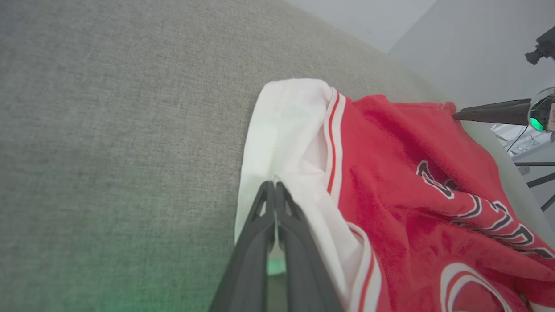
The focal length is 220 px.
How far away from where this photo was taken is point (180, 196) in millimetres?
103

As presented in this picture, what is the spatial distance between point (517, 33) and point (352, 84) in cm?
92.8

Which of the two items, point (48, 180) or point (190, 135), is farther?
point (190, 135)

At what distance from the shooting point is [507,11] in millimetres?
619

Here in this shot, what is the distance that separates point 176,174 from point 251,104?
66mm

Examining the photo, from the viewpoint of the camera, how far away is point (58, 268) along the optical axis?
7.7 cm

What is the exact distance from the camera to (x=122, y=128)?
0.104m

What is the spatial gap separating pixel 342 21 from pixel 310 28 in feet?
1.300

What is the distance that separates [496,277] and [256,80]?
0.841 ft

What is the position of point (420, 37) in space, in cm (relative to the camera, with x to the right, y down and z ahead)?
(46.0, -38.3, 68.6)

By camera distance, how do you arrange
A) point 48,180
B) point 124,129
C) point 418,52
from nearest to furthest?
1. point 48,180
2. point 124,129
3. point 418,52

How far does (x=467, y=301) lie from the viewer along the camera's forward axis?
0.487ft

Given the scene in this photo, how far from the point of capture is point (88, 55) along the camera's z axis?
0.113m

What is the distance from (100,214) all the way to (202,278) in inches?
1.95

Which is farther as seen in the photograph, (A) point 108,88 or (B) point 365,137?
(B) point 365,137

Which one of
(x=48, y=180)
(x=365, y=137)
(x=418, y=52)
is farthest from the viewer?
(x=418, y=52)

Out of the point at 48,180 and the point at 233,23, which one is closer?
the point at 48,180

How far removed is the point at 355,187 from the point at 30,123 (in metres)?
0.165

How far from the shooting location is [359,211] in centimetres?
13.2

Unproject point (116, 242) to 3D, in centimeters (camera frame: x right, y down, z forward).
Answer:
(-6.5, 3.5, 8.7)

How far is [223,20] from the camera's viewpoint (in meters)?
0.178

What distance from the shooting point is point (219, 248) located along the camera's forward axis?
102mm

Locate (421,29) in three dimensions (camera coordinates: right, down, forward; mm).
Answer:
(456, -402, 670)
